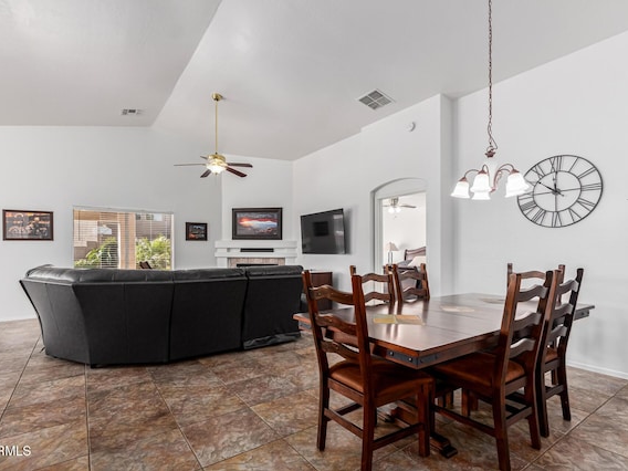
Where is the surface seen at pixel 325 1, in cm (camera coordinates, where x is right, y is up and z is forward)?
(10, 205, 309)

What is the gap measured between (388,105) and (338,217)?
83.1 inches

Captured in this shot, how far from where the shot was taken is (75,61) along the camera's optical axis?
13.0 feet

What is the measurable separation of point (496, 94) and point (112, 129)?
20.6 feet

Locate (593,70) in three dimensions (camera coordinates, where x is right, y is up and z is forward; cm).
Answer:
(271, 161, 349)

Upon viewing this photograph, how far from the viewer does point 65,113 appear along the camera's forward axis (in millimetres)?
5419

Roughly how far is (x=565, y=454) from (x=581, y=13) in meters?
3.42

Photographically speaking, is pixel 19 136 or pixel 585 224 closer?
pixel 585 224

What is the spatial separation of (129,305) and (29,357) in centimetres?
155

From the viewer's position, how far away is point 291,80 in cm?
451

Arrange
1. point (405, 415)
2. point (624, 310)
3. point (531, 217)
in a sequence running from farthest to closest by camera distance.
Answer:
point (531, 217), point (624, 310), point (405, 415)

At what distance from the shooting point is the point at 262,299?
12.9 ft

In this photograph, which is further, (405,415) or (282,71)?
(282,71)

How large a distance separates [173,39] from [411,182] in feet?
11.4

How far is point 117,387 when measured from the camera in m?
2.94

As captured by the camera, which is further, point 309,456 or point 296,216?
point 296,216

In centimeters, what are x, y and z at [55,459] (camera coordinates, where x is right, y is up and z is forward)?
(-146, -127, 196)

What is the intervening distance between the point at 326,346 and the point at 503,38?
3.37m

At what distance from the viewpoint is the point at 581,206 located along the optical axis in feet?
11.6

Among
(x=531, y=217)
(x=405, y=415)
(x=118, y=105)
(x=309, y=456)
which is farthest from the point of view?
(x=118, y=105)

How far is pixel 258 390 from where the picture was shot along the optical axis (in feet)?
9.52

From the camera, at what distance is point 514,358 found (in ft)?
7.24

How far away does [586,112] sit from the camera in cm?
352
